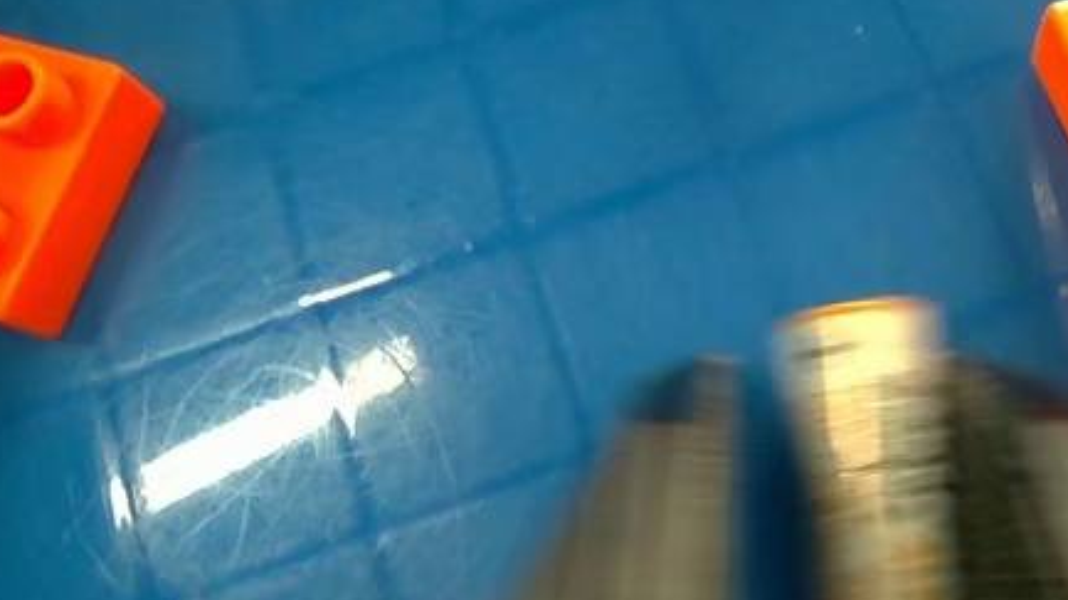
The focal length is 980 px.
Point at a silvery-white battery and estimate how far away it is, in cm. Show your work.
Location: (859, 364)
Edge pixels: (822, 578), (954, 562)
Span in pixels = sqrt((954 - 822)^2 + (578 - 562)^2) = 133 px
True span: about 1.3 cm
Depth = focal length * true span / span in pixels = 980 * 1.3 / 133 = 9.6 cm
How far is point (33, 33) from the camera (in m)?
0.13
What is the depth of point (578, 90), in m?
0.12
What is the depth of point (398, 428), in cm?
11.1
